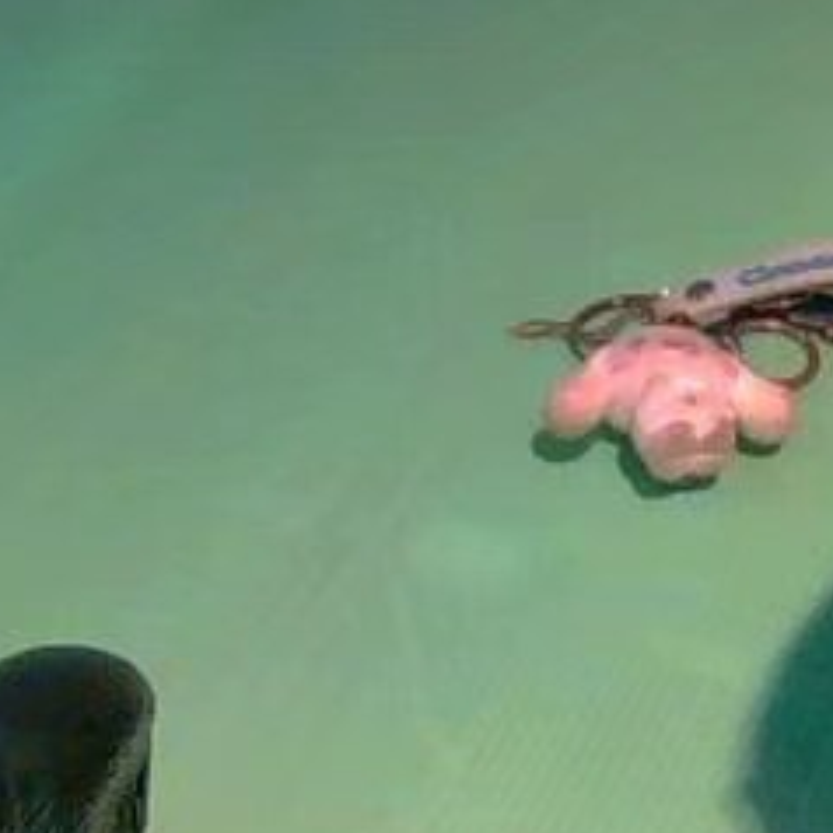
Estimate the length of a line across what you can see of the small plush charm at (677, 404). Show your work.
Real size ≈ 4.5 cm
Opposite edges: (583, 365), (770, 443)
Apparent size = √((770 − 583)² + (443 − 365)²) = 203 px
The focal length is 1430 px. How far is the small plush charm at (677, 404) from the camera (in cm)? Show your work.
Depth = focal length × real size / apparent size = 1430 × 4.5 / 203 = 31.7 cm
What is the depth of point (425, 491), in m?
0.316
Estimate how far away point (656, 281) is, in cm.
35.1
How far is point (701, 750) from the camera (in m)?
0.274
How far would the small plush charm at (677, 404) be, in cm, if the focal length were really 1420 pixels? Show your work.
Depth = focal length × real size / apparent size = 1420 × 4.5 / 203 = 31.5 cm
